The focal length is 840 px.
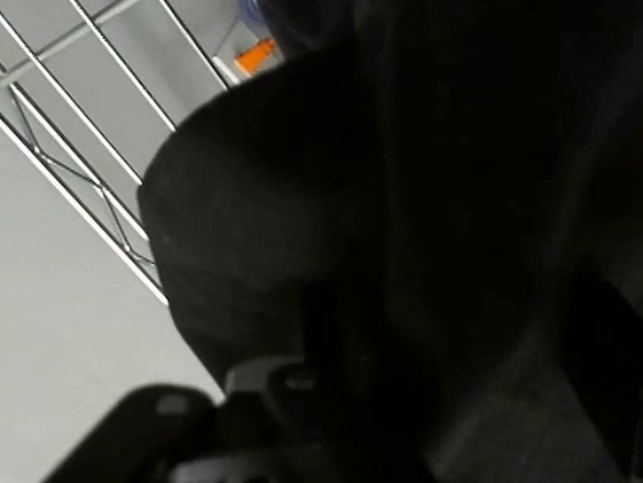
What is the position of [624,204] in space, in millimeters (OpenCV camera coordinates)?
(52, -6, 147)

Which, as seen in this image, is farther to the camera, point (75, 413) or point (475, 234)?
point (75, 413)

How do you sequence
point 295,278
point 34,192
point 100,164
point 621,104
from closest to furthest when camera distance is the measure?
point 621,104
point 295,278
point 100,164
point 34,192

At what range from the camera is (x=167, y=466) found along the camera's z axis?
0.106 m

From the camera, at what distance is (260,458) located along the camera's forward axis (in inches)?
4.58

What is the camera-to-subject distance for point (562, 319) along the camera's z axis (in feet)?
0.501

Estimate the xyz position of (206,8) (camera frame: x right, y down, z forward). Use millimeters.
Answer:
(-42, -85, 308)

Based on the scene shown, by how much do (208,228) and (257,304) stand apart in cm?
1.9

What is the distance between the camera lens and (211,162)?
0.169 m

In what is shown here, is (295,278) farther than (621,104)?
Yes

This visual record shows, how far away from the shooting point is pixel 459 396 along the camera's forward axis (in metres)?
0.154

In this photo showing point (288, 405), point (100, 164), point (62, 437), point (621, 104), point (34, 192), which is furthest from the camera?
point (34, 192)

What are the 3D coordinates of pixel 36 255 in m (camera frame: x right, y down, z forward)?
(-0.238, 0.012, 0.697)

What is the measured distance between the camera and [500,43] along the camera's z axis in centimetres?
14.2

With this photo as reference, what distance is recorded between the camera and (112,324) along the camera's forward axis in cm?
72.4

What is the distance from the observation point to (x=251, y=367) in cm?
13.9

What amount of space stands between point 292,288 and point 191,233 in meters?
0.025

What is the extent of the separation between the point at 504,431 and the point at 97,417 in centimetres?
56.8

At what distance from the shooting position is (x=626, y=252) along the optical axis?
15.0cm

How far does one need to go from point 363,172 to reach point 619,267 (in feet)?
0.163

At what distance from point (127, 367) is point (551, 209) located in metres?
0.616

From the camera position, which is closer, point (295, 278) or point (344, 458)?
point (344, 458)
